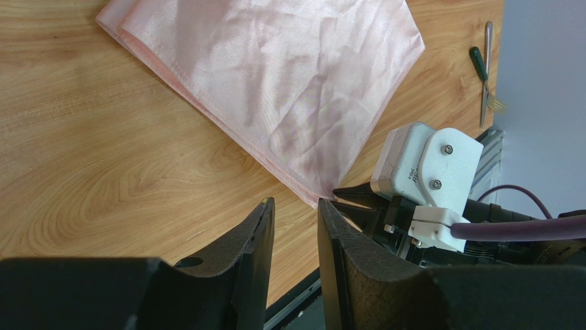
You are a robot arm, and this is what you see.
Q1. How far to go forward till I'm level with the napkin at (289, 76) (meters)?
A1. 0.15

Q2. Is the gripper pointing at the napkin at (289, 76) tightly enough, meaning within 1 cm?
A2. no

